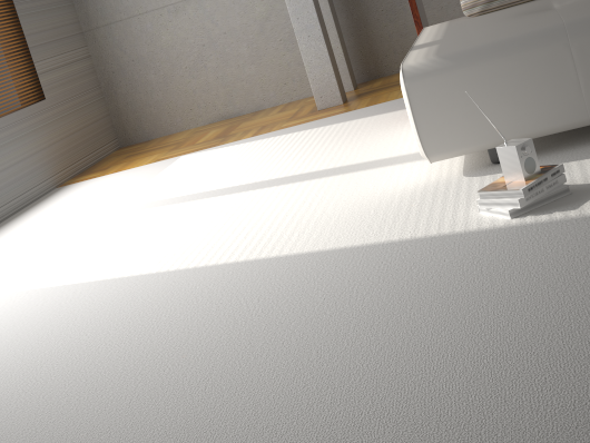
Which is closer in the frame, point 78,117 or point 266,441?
point 266,441

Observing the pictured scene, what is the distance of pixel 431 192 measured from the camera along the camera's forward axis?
13.5 feet

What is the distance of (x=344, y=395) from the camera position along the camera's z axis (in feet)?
8.12

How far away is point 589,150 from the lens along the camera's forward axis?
4018 millimetres

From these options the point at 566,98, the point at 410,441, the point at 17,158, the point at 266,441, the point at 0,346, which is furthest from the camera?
the point at 17,158

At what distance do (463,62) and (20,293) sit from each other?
2225mm

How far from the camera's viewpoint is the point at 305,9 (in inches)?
281

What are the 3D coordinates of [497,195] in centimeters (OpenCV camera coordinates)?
(70, -9, 349)

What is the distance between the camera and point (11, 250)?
5.54m

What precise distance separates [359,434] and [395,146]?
3116 millimetres

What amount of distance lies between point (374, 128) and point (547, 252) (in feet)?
9.75

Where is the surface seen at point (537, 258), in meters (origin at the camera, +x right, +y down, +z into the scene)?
(0.72, 0.11, 3.01)

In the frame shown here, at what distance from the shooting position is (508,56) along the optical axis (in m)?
4.01

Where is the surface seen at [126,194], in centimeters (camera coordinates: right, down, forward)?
(-108, -17, 626)

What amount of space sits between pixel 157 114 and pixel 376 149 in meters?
3.75

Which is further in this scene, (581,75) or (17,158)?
(17,158)

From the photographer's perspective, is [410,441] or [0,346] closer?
[410,441]

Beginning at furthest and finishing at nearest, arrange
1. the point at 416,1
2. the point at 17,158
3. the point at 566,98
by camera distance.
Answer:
the point at 17,158 → the point at 416,1 → the point at 566,98

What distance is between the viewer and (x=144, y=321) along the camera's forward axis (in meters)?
3.53

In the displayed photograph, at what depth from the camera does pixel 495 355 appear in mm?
2454

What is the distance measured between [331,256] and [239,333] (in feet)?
2.09

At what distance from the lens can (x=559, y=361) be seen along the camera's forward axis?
2332 millimetres

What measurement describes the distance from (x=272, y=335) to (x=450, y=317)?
0.56 m
